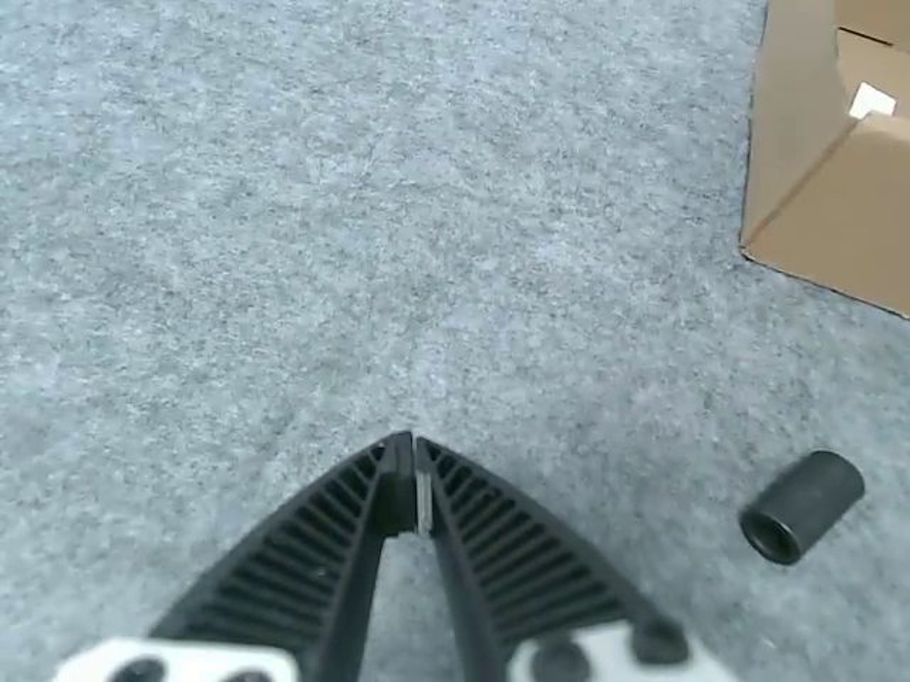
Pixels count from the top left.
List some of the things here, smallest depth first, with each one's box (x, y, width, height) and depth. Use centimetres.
- black cylinder: [739, 450, 125, 114]; 18.1 cm
- brown cardboard box: [741, 0, 169, 317]; 20.9 cm
- white paper piece: [849, 82, 48, 37]; 30.2 cm

